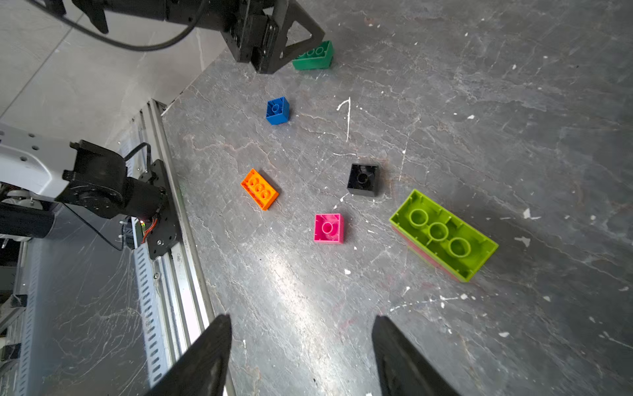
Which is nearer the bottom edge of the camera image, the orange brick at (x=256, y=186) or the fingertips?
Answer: the fingertips
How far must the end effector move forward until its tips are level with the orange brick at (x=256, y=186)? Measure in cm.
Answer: 24.8
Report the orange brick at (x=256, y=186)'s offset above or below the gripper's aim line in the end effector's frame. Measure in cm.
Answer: down by 4.7
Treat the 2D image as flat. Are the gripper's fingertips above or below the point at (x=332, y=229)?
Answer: below
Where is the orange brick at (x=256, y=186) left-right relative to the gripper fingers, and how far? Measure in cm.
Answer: left by 7.9
